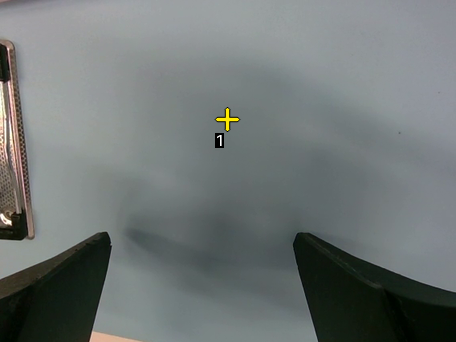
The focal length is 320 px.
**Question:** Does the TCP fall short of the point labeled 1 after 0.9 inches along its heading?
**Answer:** Yes

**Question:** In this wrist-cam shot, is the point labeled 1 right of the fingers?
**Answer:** Yes

